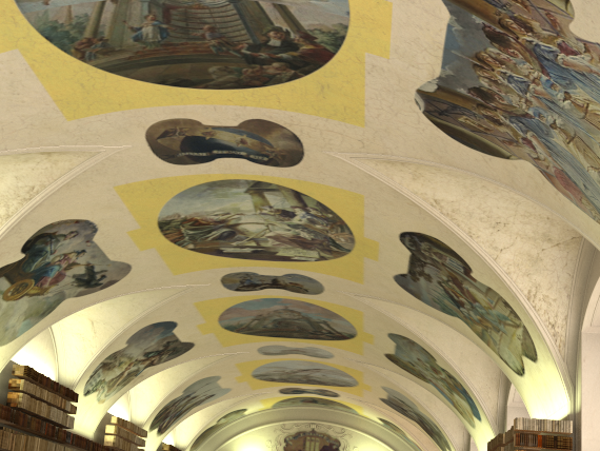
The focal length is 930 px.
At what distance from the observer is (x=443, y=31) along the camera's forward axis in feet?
32.9

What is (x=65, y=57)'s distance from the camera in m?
11.9

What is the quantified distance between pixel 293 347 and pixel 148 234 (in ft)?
38.0

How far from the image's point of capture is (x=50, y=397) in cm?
2103

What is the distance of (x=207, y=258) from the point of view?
65.9 feet

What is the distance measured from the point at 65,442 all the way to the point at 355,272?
8.53m

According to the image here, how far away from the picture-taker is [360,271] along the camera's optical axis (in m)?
19.6

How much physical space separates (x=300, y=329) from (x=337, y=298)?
4262 millimetres

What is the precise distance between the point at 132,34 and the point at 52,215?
17.8 ft

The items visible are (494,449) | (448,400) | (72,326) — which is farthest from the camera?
(448,400)

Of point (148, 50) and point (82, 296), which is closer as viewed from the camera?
point (148, 50)

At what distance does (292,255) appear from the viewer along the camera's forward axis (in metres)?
19.7

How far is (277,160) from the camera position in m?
15.0

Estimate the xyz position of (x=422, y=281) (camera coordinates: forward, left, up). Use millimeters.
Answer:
(18268, -2364, -1100)

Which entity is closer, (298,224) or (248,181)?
(248,181)

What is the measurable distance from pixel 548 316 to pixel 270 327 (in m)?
12.2

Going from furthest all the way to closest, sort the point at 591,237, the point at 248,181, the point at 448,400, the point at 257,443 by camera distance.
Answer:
the point at 257,443 > the point at 448,400 > the point at 248,181 > the point at 591,237

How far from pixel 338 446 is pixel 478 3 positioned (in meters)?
32.6

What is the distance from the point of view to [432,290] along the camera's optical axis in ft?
60.3

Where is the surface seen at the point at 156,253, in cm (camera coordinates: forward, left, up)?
(1923, 298, -57)

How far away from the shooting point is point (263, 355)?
3003 centimetres

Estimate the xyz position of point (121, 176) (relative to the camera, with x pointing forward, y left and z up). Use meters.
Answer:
(15.46, 2.96, 0.81)

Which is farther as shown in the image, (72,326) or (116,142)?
(72,326)
